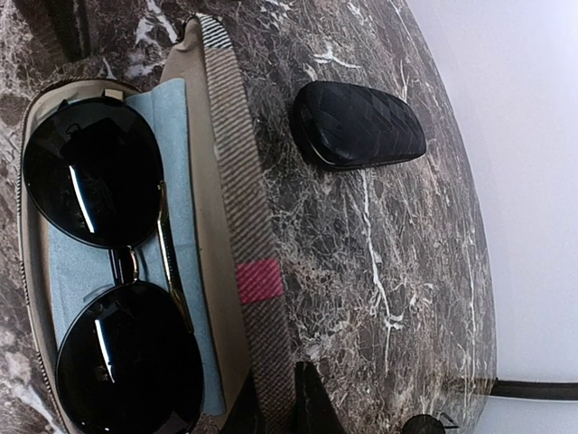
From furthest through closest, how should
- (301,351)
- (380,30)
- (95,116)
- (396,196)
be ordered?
(380,30), (396,196), (301,351), (95,116)

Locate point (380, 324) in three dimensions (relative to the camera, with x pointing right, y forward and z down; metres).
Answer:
(0.081, 0.233, 0.086)

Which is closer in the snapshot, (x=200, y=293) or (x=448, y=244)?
(x=200, y=293)

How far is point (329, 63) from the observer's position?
24.1 centimetres

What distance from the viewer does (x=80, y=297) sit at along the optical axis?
9.4 cm

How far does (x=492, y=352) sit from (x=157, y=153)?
26.33 inches

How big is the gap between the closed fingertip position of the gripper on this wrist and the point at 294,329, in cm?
8.6

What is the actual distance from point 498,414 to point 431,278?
527 mm

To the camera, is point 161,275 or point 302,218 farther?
point 302,218

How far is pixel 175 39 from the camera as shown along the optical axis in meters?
0.152

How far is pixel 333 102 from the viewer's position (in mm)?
180

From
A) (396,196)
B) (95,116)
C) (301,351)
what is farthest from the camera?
(396,196)

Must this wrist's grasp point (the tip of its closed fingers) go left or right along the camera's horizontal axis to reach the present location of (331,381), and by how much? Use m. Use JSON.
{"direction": "right", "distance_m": 0.035}

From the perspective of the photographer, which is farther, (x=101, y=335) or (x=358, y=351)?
(x=358, y=351)

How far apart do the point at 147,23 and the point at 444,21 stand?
0.532 meters

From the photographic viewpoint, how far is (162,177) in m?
0.109

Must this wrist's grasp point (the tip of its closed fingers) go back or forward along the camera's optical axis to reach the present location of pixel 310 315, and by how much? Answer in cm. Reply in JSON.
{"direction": "forward", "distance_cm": 9.4}

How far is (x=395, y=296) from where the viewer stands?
25.3cm

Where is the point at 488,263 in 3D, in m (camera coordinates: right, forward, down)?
(0.383, 0.480, 0.084)

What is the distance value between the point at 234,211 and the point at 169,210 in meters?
0.050

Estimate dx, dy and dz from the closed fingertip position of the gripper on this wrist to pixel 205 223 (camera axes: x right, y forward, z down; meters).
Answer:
(-0.026, 0.010, -0.050)

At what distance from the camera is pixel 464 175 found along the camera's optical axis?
1.433 feet

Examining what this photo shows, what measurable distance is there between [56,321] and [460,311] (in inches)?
17.00

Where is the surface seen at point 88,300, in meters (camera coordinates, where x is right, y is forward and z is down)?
(-0.070, 0.095, 0.030)

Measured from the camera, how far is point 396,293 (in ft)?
0.830

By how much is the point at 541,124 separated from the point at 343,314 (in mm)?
481

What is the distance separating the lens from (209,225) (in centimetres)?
10.2
